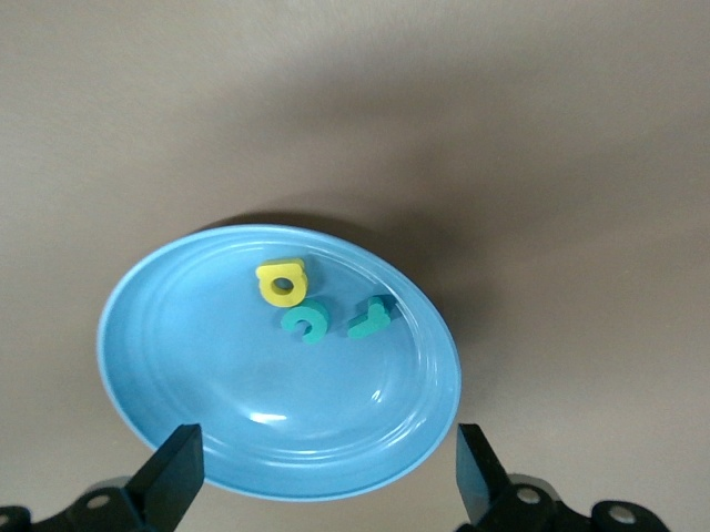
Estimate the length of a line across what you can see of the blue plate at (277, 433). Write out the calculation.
Real span ≈ 19.3 cm
Opposite edges: (98, 331), (461, 395)
Apparent span = √((461 − 98)² + (395 − 331)²) = 369 px
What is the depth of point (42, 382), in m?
0.274
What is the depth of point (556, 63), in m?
0.179
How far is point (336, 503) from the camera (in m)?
0.321
